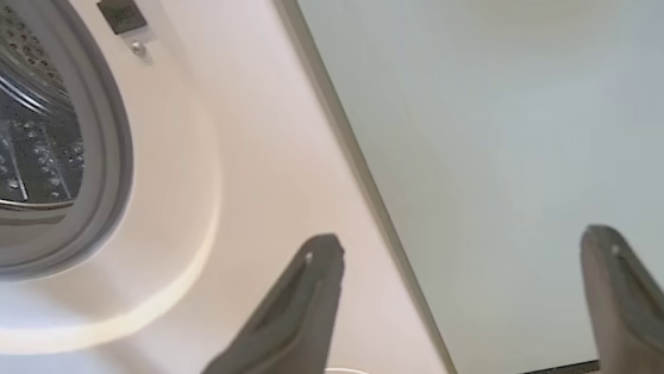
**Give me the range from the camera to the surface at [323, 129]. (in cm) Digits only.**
39.0

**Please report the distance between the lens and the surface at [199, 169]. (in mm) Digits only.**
446

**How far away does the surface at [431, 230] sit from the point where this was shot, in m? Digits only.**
0.428

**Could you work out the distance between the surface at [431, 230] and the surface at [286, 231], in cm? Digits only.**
10.8

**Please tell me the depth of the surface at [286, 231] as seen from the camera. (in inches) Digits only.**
17.7

